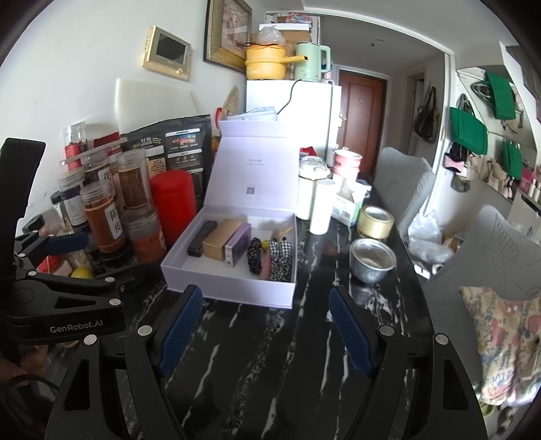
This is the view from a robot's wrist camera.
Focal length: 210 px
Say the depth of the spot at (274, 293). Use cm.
roughly 30.8 centimetres
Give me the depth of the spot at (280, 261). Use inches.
roughly 14.2 inches
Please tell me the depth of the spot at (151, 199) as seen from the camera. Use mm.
roughly 353 millimetres
